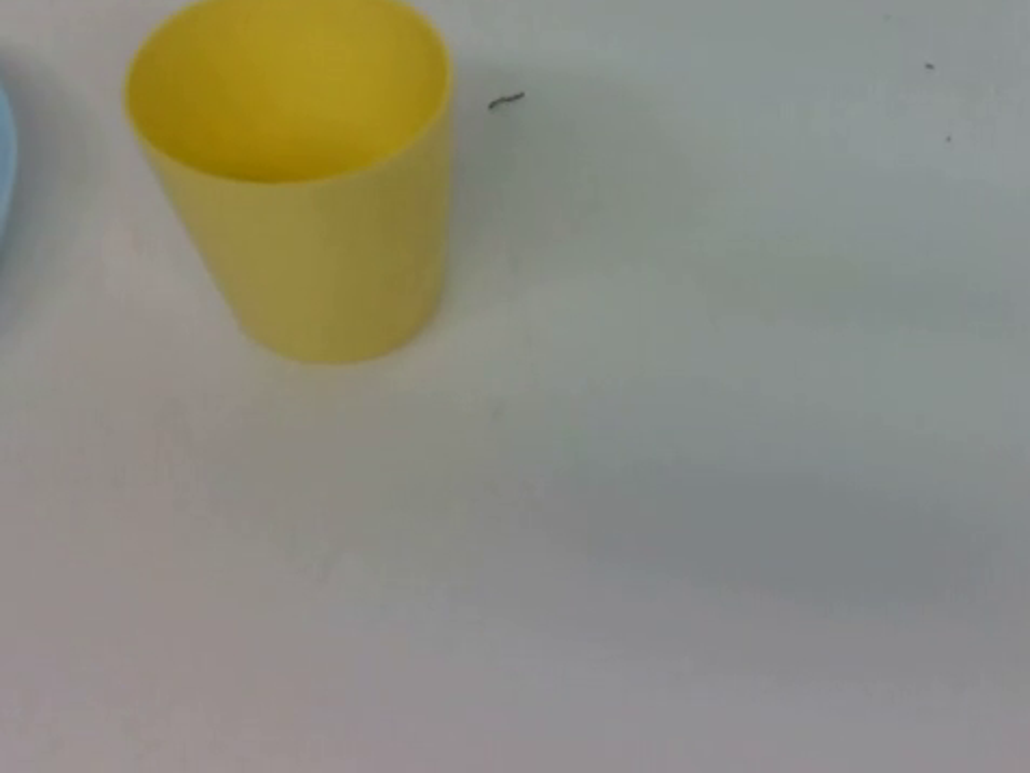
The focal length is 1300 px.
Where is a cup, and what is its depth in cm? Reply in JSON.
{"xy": [290, 100], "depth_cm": 35.8}
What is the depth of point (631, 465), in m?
0.356
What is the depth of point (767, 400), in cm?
37.3
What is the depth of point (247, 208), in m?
0.296
